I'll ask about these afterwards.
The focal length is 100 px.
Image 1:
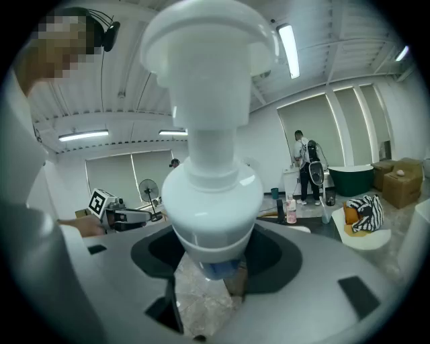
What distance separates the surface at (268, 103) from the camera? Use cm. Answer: Roughly 226 centimetres.
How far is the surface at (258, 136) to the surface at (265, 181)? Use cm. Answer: My estimate is 141 centimetres.
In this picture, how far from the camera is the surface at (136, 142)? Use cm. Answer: Looks like 309 centimetres.
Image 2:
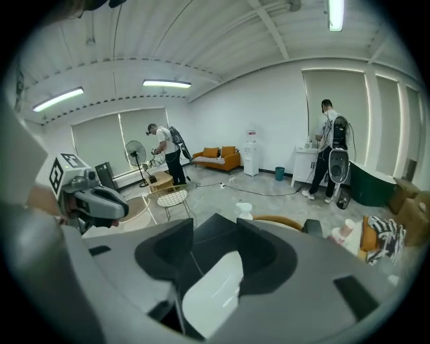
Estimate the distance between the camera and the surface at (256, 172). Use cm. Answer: Somewhere near 252 centimetres.
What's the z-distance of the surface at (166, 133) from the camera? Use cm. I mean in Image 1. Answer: 240 centimetres or so.
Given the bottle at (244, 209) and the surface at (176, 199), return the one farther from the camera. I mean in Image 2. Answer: The surface at (176, 199) is further away.
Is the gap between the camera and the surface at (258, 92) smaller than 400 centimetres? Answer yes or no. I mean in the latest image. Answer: yes
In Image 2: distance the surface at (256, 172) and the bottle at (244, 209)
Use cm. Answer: roughly 242 centimetres
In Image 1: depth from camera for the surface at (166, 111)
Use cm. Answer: The camera is 200 centimetres from the surface at (166, 111).
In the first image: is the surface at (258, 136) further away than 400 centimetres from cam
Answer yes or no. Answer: no
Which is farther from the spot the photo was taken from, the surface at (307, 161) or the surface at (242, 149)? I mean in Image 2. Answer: The surface at (242, 149) is more distant.
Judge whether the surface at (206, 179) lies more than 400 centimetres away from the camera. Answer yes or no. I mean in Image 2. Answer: no
